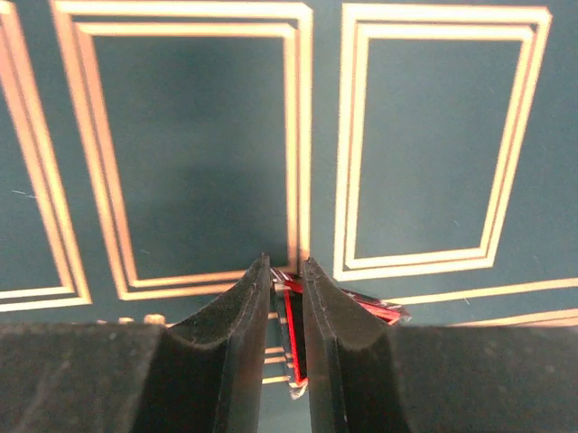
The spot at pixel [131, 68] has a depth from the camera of 116 mm.
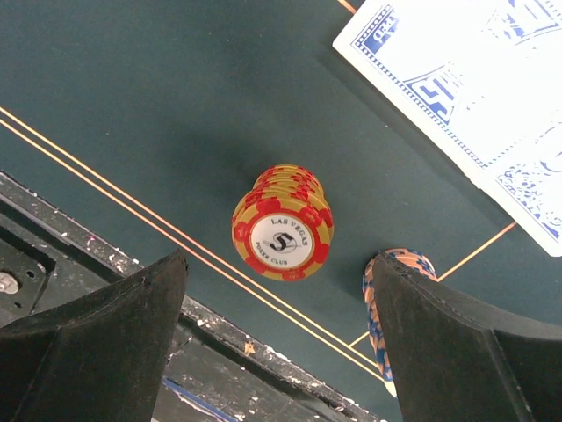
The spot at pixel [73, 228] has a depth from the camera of 231 mm.
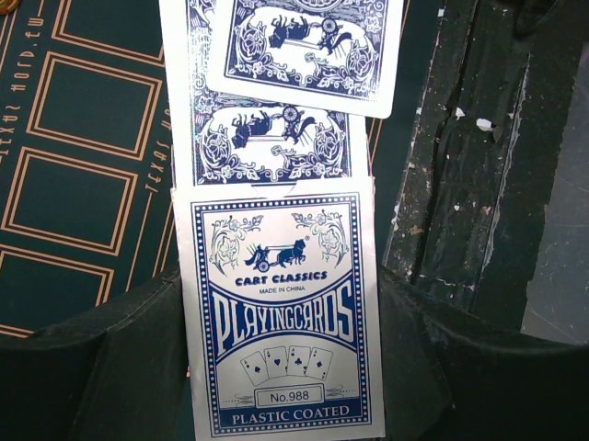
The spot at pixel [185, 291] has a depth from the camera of 115 mm.
